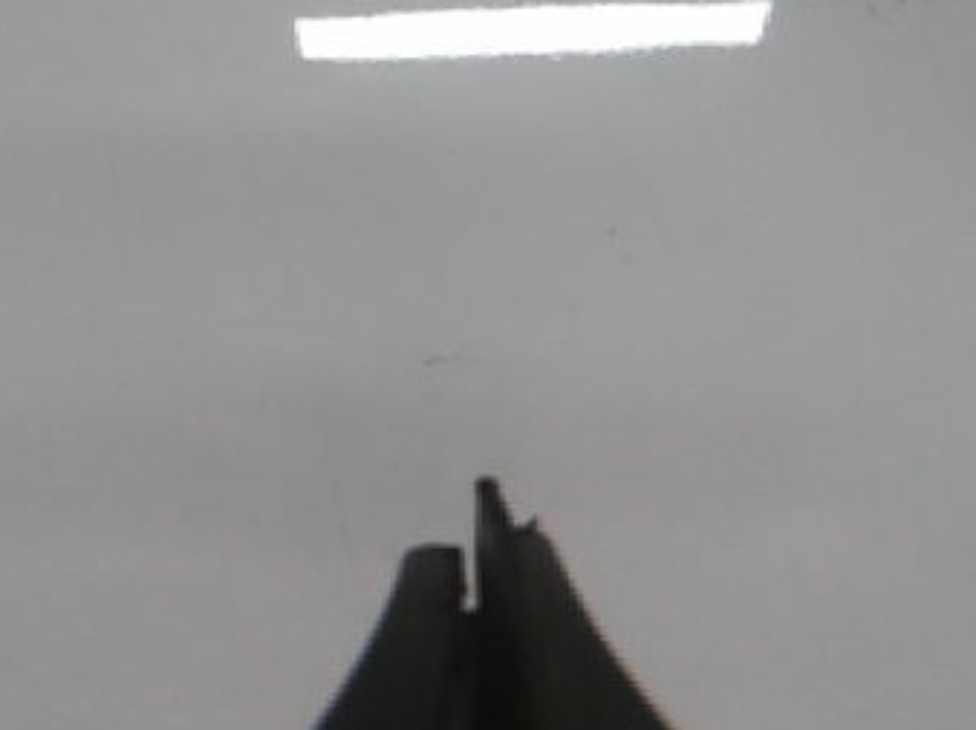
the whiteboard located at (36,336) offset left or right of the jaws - left 10.9 cm
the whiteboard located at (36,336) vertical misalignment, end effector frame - down 7.0 cm
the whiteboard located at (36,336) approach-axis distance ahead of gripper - 22.3 cm
